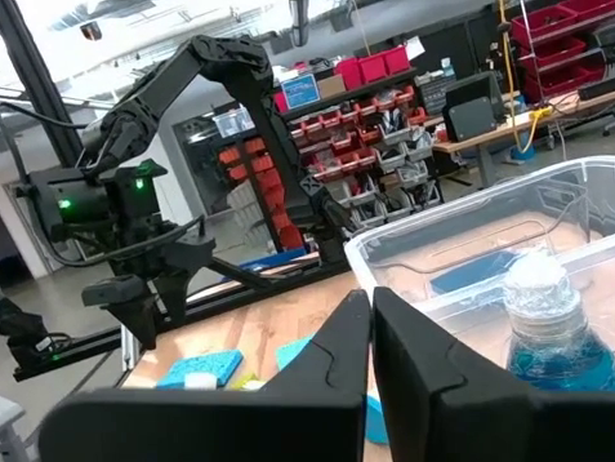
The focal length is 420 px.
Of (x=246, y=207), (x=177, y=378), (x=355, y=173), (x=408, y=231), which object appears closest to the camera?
(x=408, y=231)

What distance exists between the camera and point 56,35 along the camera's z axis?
12.209ft

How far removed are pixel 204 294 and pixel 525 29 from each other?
3.794 m

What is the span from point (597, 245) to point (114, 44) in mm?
4597

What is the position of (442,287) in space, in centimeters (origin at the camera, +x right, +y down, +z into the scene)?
(13.0, 5.4, 39.5)

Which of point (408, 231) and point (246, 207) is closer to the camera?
point (408, 231)

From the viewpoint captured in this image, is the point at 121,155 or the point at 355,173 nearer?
the point at 121,155

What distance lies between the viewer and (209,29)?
4.273 meters

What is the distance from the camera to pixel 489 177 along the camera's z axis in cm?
264.5

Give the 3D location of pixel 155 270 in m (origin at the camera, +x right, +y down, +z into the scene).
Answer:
(-0.180, 0.047, 0.503)

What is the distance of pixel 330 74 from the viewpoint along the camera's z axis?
2.253 meters

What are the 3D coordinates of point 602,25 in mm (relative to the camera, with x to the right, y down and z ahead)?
(2548, -1774, 3478)

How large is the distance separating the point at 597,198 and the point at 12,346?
3.081 feet

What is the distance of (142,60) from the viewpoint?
4.336 m

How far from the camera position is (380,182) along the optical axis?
2.373m

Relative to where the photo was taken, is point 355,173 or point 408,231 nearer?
point 408,231

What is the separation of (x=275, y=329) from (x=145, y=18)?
4244 millimetres

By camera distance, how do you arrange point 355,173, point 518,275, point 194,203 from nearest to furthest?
point 518,275 < point 355,173 < point 194,203

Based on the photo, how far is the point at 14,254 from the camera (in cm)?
472.9

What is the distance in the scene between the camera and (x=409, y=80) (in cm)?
224.9

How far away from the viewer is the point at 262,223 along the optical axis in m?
2.868

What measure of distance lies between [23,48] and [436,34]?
3687mm

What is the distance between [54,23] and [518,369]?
437.1cm
